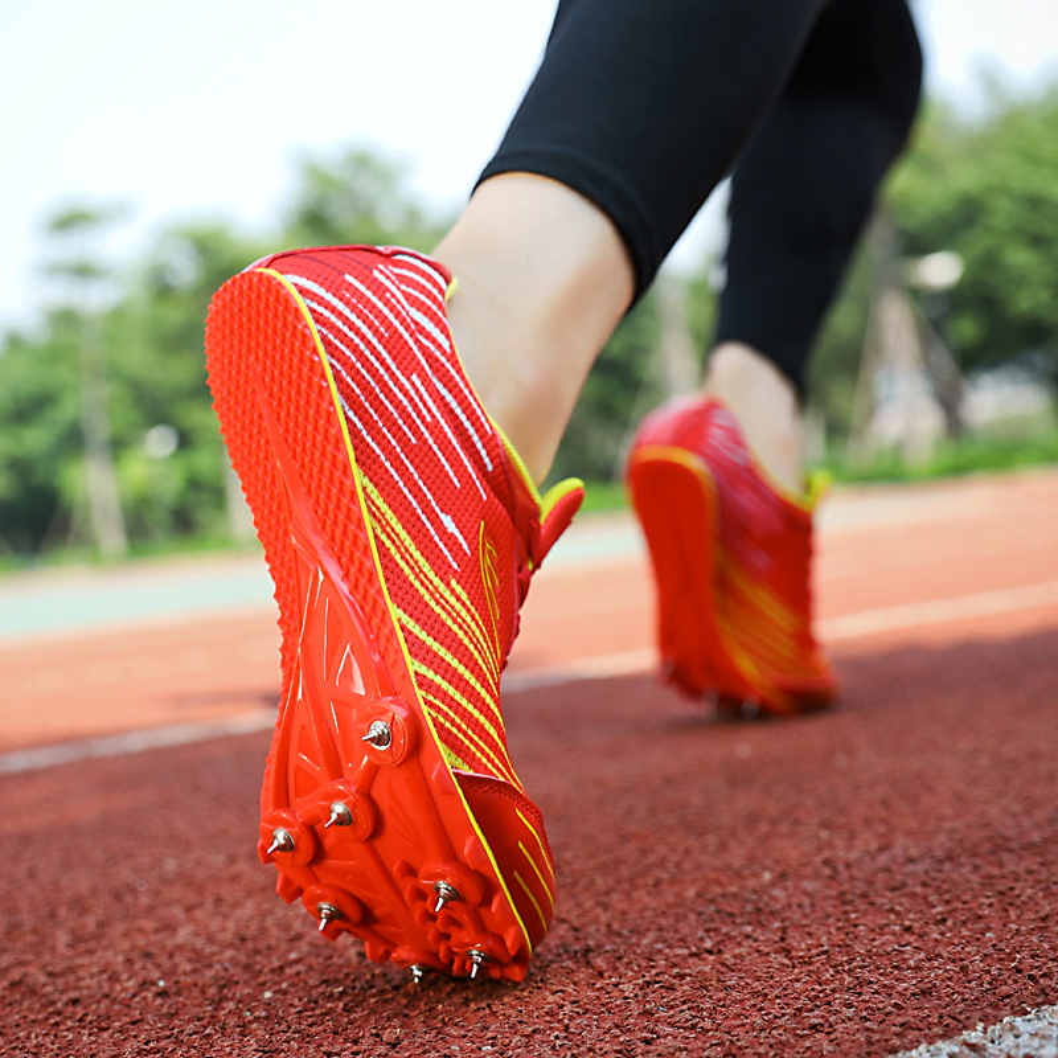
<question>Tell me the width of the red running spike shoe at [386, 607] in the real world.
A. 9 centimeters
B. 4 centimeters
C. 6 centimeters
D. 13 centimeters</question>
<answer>A.</answer>
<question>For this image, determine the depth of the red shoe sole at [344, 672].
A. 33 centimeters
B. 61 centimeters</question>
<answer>B.</answer>
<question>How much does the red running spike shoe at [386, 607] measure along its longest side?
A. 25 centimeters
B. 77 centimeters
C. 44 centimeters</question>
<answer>A.</answer>
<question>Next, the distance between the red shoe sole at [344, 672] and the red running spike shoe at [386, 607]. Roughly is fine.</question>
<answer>3 centimeters</answer>
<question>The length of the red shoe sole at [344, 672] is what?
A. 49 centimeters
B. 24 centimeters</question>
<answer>B.</answer>
